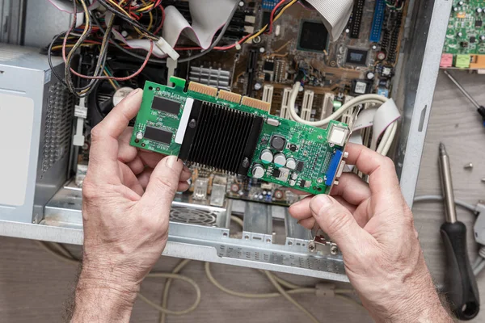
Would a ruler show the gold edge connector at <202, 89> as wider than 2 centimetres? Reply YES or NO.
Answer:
NO
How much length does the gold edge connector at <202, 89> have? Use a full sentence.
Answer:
The maximum extent of the gold edge connector at <202, 89> is roughly 2.6 centimetres.
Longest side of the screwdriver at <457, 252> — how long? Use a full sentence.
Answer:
The longest side of the screwdriver at <457, 252> is approximately 19.6 centimetres.
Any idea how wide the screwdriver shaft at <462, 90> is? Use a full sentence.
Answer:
For the screwdriver shaft at <462, 90>, the width is 0.4 centimetres.
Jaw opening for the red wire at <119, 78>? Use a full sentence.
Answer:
The real-world width of the red wire at <119, 78> is close to 0.2 centimetres.
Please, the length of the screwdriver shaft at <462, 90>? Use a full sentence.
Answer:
Measured along its longest side, the screwdriver shaft at <462, 90> is about 5.7 centimetres.
